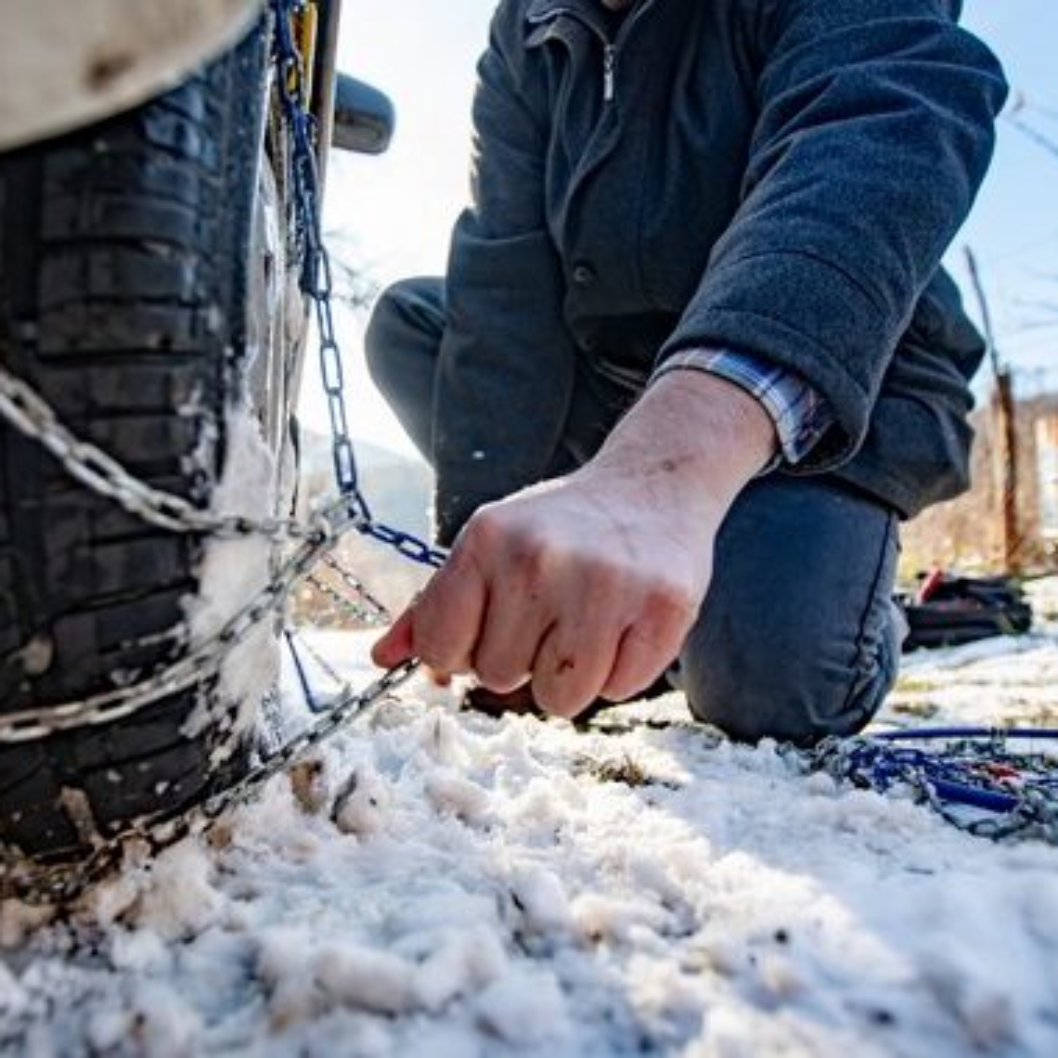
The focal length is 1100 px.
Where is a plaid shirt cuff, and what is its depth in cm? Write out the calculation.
Pixel: (769, 393)
Edge pixels: (686, 349), (822, 435)
Size in pixels = sqrt((822 - 686)^2 + (435 - 349)^2) = 161 px
Physical size ≈ 9.7 cm
Distance from the camera = focal length * physical size / size in pixels = 1100 * 9.7 / 161 = 66.3 cm
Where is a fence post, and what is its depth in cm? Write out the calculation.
Pixel: (1003, 430)
Edge pixels: (970, 249), (1017, 572)
Size in pixels = sqrt((1017 - 970)^2 + (572 - 249)^2) = 326 px
Physical size ≈ 130.2 cm
Distance from the camera = focal length * physical size / size in pixels = 1100 * 130.2 / 326 = 439.3 cm
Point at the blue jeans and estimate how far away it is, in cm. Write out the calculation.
Pixel: (767, 558)
Edge pixels: (377, 307), (889, 686)
Size in pixels = sqrt((889 - 377)^2 + (686 - 307)^2) = 637 px
Physical size ≈ 57.6 cm
Distance from the camera = focal length * physical size / size in pixels = 1100 * 57.6 / 637 = 99.5 cm
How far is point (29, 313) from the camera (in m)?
0.434
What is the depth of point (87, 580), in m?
0.456
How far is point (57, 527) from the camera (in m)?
0.447
